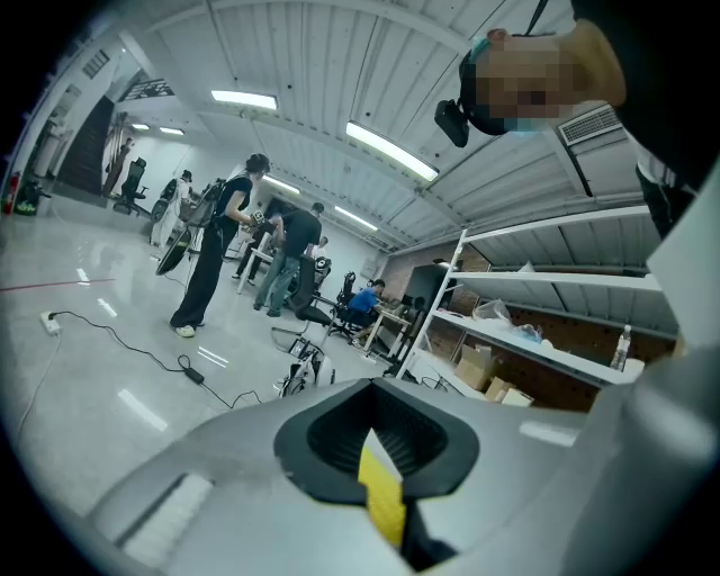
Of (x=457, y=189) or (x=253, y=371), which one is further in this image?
(x=457, y=189)

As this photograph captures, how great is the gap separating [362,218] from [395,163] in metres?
1.90

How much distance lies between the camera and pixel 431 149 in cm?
163.8

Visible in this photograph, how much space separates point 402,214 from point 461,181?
169.2 centimetres

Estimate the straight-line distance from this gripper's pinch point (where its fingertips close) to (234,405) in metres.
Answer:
1.08

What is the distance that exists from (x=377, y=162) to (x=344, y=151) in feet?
1.69

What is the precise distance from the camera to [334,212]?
14.468ft

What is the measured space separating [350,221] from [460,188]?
3010 millimetres

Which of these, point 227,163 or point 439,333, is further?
point 227,163

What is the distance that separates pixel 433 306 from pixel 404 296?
3.909 feet

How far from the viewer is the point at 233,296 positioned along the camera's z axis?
2.01 metres

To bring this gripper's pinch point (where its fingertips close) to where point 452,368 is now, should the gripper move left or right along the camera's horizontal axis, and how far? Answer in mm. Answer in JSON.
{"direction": "right", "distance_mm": 761}

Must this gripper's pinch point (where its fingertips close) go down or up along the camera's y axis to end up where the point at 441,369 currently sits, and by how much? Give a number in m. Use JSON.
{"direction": "down", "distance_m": 0.554}

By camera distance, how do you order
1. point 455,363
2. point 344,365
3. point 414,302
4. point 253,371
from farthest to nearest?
point 414,302
point 344,365
point 455,363
point 253,371

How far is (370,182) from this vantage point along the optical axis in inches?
113.42

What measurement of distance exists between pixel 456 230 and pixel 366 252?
256.4 centimetres

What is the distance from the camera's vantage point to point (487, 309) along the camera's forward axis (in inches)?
44.81

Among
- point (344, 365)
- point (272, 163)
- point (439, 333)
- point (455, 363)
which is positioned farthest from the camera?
point (272, 163)

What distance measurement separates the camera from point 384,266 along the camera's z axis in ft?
16.16

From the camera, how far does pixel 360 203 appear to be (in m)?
3.80

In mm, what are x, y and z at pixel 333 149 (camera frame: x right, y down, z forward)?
(-461, -2128, 2065)

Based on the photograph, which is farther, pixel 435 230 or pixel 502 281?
pixel 435 230

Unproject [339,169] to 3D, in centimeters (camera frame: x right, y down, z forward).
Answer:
(-48.4, -234.2, 280.7)

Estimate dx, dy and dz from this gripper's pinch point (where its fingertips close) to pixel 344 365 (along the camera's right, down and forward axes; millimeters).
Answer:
(-237, 798, 1762)

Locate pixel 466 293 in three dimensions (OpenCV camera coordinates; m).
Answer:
(1.355, 0.015, 2.068)

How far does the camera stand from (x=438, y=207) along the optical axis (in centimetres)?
244.2

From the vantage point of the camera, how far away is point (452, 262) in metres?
1.64
